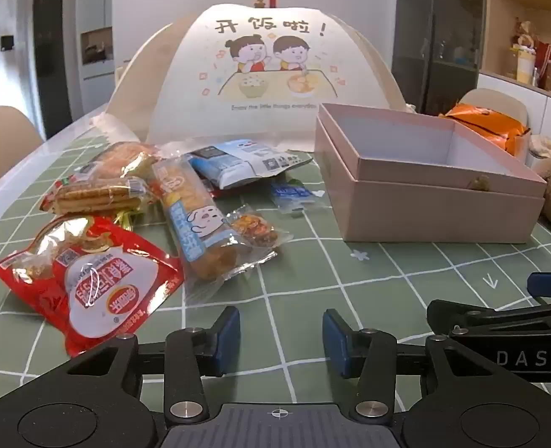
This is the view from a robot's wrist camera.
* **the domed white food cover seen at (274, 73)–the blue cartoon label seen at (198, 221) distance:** 12.2 inches
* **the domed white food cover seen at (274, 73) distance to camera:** 16.5 inches
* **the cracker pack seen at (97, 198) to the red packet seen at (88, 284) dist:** 3.6 inches
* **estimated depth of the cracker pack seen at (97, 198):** 8.9 inches
